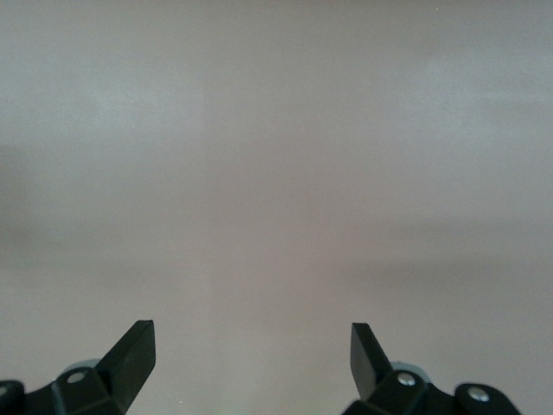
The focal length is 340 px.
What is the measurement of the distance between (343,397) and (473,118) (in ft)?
1.76

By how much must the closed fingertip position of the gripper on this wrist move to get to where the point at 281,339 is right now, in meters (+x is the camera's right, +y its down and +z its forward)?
(0.015, 0.173, 0.432)

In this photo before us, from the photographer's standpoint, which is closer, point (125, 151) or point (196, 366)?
point (125, 151)

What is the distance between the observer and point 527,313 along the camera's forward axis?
1.898ft

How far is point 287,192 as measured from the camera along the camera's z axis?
553 mm

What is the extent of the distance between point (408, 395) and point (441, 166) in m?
0.51

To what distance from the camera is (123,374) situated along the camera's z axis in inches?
4.68

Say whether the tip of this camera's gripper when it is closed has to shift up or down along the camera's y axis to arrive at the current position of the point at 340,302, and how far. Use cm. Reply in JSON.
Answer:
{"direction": "down", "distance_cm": 10.3}

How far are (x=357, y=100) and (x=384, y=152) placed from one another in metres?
0.09

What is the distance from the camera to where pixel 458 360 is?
0.60 meters

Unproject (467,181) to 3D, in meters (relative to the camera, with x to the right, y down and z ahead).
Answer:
(0.309, -0.044, 0.545)

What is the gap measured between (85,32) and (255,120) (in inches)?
11.71

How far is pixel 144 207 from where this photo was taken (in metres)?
0.56

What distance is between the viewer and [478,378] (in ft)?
1.97

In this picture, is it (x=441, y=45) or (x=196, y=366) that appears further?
(x=196, y=366)

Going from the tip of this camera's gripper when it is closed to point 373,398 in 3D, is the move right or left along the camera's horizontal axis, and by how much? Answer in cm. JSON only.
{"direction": "right", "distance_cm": 3.9}

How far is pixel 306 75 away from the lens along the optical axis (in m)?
0.52

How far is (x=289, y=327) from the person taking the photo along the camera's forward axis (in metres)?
0.59

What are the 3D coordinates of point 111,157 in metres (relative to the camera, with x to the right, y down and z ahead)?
(-0.276, -0.084, 0.548)

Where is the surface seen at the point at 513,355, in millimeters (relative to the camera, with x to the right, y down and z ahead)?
(420, 262, 591)

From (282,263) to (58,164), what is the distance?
16.13 inches

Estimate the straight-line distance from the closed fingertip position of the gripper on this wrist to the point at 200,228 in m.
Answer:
0.42

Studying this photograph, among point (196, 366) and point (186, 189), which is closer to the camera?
point (186, 189)

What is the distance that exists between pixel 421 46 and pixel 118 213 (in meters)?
0.56

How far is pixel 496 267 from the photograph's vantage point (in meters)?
0.57
